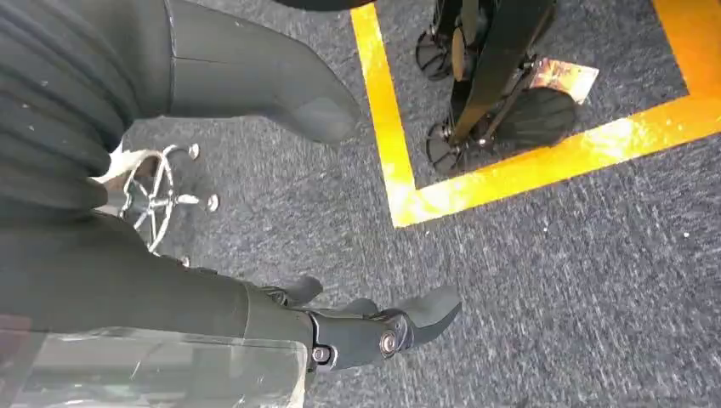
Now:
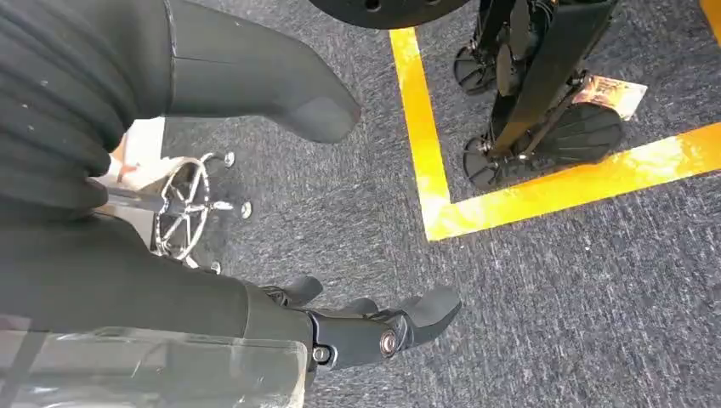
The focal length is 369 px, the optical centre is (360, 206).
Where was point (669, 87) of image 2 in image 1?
[619, 71]
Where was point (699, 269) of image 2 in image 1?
[646, 245]
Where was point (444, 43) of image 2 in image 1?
[405, 29]
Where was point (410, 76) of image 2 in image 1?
[373, 62]
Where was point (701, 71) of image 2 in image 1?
[648, 55]
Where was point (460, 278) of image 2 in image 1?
[426, 263]
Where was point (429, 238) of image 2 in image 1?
[396, 225]
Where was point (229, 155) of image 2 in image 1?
[194, 146]
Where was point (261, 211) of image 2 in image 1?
[228, 203]
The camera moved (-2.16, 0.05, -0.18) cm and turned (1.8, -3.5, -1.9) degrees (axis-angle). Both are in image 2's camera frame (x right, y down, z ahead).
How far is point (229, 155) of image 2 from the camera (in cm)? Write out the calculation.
Same point in image 1: (194, 146)
Lens distortion: small
With the camera's turn undone = (194, 146) rotated by (-1.8, 3.5, 1.9) degrees = (223, 154)
Parallax in x = 223 − 229 = -6 px, too small to triangulate
Depth ≈ 107.9 cm
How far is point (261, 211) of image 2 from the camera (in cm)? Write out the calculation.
Same point in image 1: (228, 203)
Lens distortion: small
With the camera's turn undone = (228, 203) rotated by (-1.8, 3.5, 1.9) degrees = (253, 211)
Parallax in x = 253 − 261 = -8 px, too small to triangulate
Depth ≈ 95.6 cm
